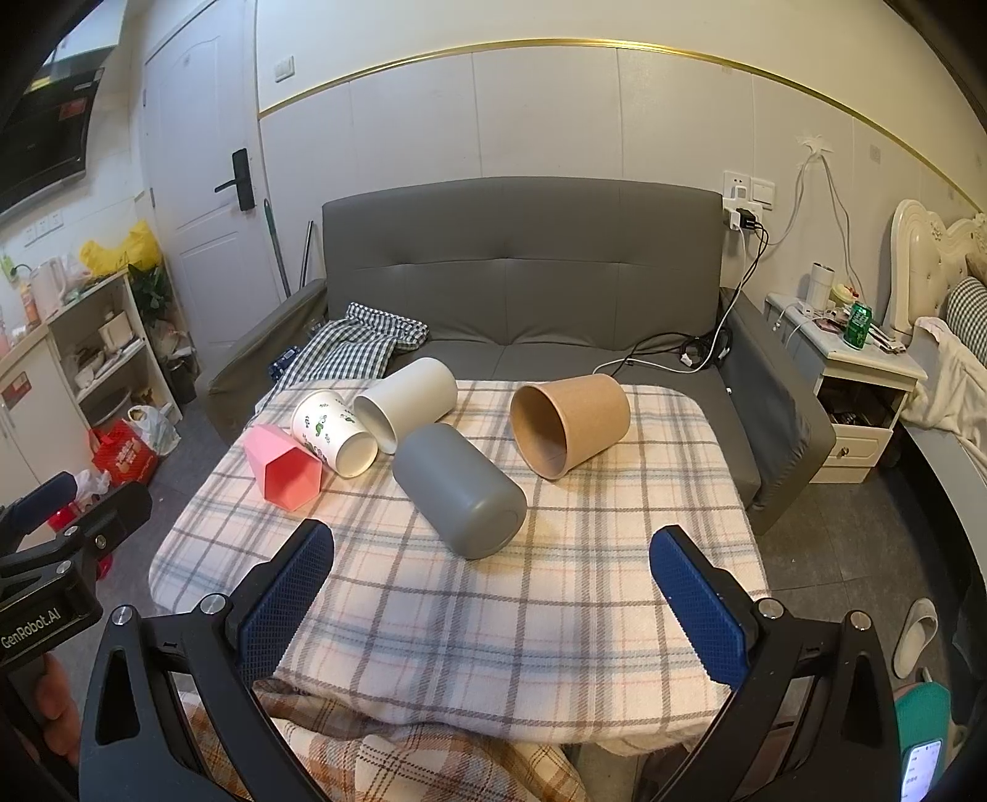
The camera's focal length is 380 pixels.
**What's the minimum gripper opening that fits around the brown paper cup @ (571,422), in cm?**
around 7.9 cm

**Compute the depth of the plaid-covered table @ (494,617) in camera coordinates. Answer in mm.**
around 243 mm

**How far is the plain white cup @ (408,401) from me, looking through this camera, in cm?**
around 37.3 cm

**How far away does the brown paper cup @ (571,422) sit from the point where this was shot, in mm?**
around 305 mm

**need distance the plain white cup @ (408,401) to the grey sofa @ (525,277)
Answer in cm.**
around 68.4 cm

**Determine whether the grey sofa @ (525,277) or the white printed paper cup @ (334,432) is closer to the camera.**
the white printed paper cup

